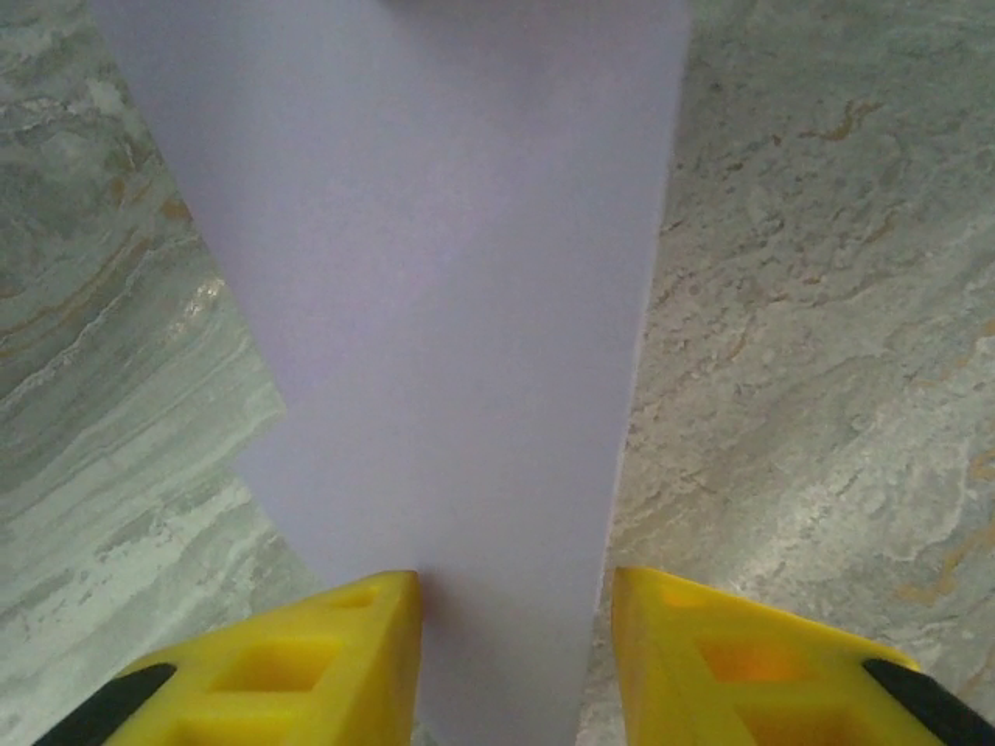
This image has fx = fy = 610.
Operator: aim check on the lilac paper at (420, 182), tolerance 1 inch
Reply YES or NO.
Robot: NO
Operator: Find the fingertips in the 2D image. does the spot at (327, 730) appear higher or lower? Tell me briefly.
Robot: In the 2D image, the spot at (327, 730) appears lower than the fingertips.
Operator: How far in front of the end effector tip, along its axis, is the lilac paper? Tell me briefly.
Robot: Something like 2.1 inches.
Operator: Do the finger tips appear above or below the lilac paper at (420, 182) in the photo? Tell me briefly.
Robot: The finger tips appear below the lilac paper at (420, 182) in the photo.
